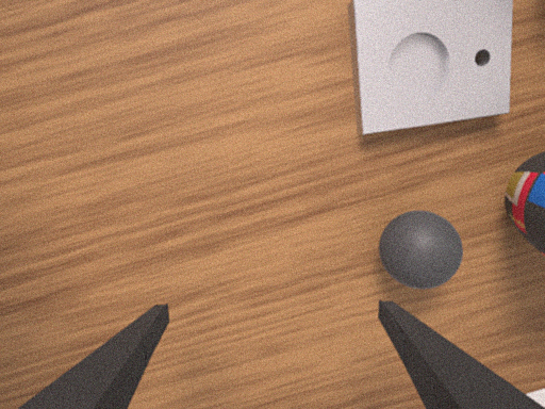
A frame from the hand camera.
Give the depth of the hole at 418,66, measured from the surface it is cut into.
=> 5 mm
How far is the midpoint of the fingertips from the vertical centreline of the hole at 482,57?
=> 158 mm
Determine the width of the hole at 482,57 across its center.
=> 8 mm
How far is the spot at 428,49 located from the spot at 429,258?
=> 107 mm
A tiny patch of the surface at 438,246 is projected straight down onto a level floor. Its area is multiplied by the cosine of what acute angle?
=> 25 deg
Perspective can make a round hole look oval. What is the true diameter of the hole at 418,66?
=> 33 mm
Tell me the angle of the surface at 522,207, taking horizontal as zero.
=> 78 deg
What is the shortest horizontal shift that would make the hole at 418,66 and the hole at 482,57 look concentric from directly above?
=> 34 mm
